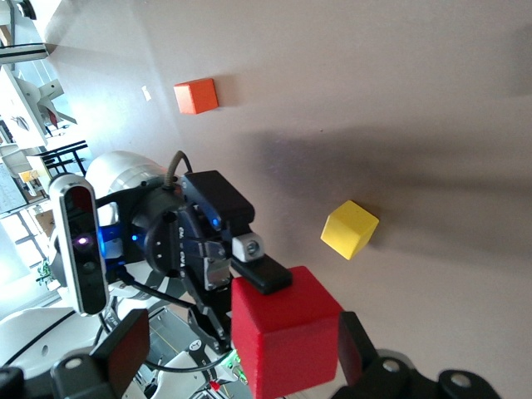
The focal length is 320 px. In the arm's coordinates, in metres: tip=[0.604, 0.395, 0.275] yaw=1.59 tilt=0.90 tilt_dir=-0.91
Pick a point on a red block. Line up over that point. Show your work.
Red block: at (285, 330)
Going straight down, the gripper lands at: (254, 311)
Gap right in the picture ≈ 0.017 m
Gap up in the picture ≈ -0.003 m
Picture right, in the arm's axes = (cos(yaw), sin(yaw)) = (cos(1.59), sin(1.59)) = (-0.019, 1.000)
Picture up, in the arm's axes = (-sin(yaw), cos(yaw)) = (-1.000, -0.019)
Move = gap right × picture right + gap up × picture up = 0.017 × (-0.019, 1.000) + (-0.003) × (-1.000, -0.019) = (0.003, 0.017) m
New position = tip + move = (0.604, 0.395) + (0.003, 0.017) = (0.607, 0.412) m
Length of the move = √(0.003² + 0.017²) = 0.017 m
Lined up before the move (within 0.02 m)? 0.017 < 0.02, so yes
